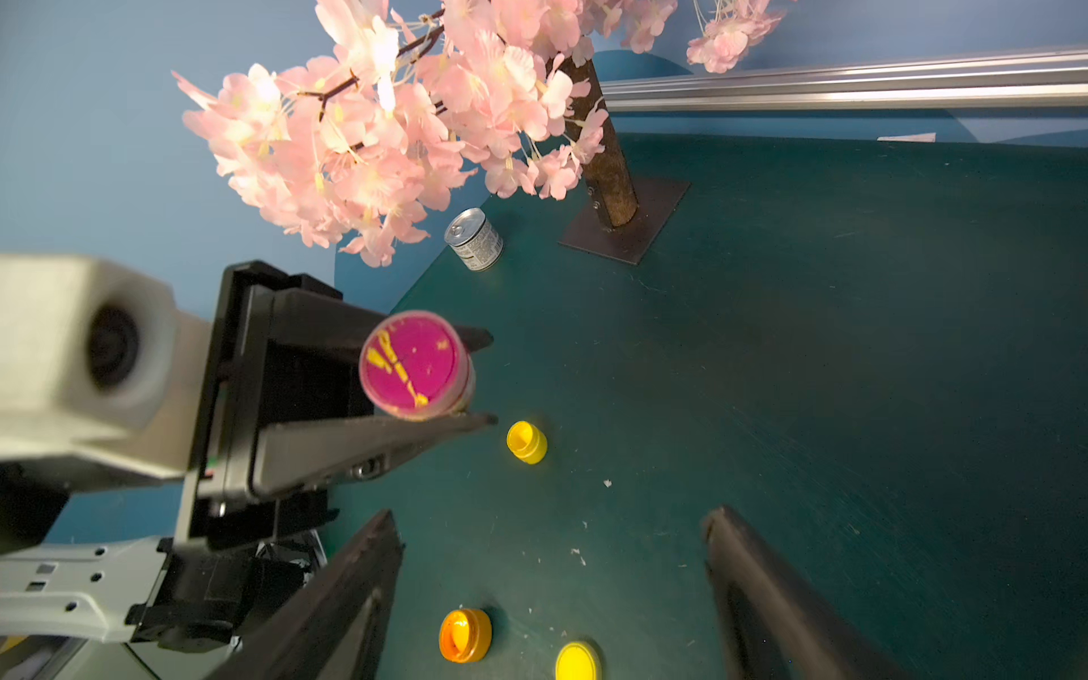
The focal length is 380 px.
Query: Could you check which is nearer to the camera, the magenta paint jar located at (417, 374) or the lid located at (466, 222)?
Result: The magenta paint jar.
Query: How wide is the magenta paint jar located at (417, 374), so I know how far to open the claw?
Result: Approximately 3.7cm.
